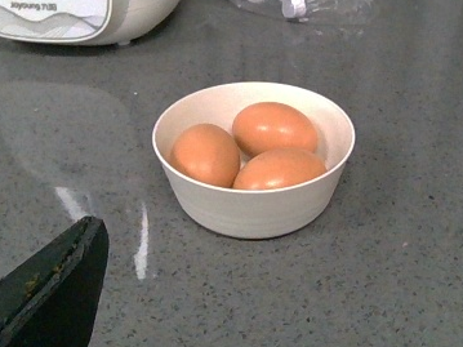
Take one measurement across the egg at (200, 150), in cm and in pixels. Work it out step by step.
True size ≈ 4.3 cm
Opposite edges: (176, 138), (239, 169)
Apparent size = √((239 - 176)² + (169 - 138)²) = 70 px
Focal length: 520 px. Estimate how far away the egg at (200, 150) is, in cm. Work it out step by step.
Depth = focal length × true size / apparent size = 520 × 4.3 / 70 = 31.9 cm
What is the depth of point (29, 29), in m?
0.478
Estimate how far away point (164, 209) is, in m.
0.314
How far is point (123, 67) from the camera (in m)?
0.486
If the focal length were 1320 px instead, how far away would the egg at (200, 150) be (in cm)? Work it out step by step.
Depth = focal length × true size / apparent size = 1320 × 4.3 / 70 = 81.1 cm
